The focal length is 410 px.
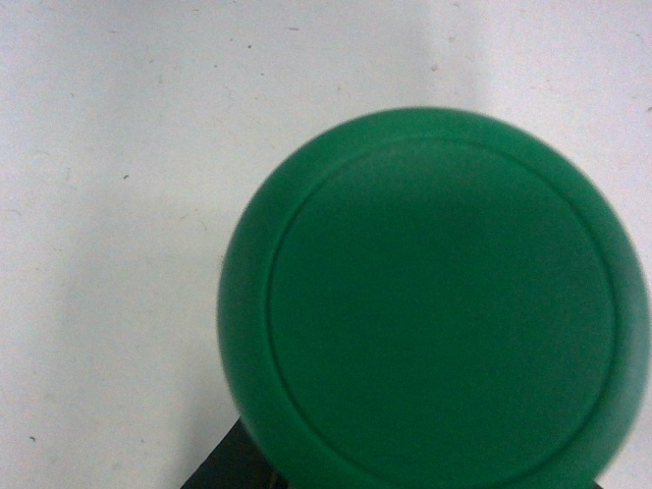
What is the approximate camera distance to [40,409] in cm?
11.5

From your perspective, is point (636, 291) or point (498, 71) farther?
point (498, 71)

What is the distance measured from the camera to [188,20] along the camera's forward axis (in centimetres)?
14.5

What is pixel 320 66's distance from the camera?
0.139m

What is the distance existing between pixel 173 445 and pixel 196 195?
2.88 inches

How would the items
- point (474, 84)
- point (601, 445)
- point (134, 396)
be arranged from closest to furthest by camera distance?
point (601, 445)
point (134, 396)
point (474, 84)

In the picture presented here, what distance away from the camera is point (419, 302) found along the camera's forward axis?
0.199ft

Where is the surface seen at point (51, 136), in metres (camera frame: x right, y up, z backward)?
(-0.095, 0.040, -0.137)

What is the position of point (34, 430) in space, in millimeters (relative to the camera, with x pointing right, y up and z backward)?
(-84, -49, -114)

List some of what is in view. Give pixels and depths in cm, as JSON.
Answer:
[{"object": "round glossy green button", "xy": [433, 307], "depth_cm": 6.0}]

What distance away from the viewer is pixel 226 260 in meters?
0.075

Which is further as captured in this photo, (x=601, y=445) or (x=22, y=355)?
(x=22, y=355)

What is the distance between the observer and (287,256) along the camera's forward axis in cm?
6.2

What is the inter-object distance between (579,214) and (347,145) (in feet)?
0.122

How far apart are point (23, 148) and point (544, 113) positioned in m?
0.172

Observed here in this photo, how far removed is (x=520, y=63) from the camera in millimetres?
137

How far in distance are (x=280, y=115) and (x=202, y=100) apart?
2.8 cm

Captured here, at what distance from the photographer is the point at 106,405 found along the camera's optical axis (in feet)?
0.378
